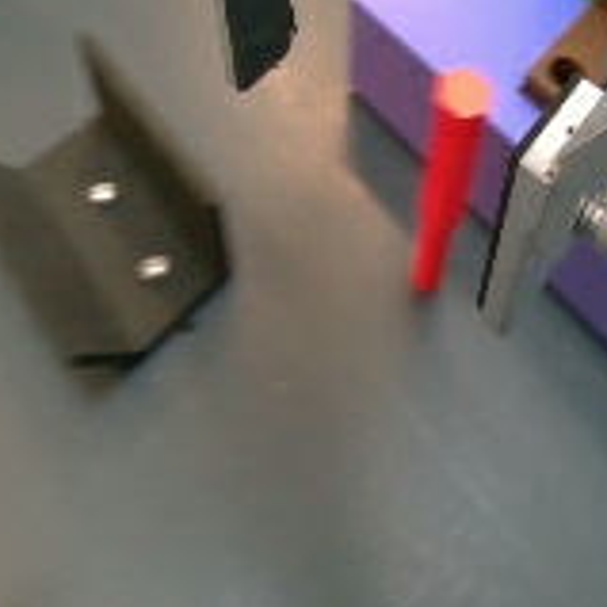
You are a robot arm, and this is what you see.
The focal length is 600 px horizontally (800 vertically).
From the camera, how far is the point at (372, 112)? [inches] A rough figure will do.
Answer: 14 inches
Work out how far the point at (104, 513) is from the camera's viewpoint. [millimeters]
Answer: 268 millimeters
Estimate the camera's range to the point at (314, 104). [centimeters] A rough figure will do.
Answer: 37 centimeters
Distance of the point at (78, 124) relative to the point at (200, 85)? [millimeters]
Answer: 75 millimeters
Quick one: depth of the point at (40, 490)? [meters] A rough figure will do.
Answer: 0.27 meters
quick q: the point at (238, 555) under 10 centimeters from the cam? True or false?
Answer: false
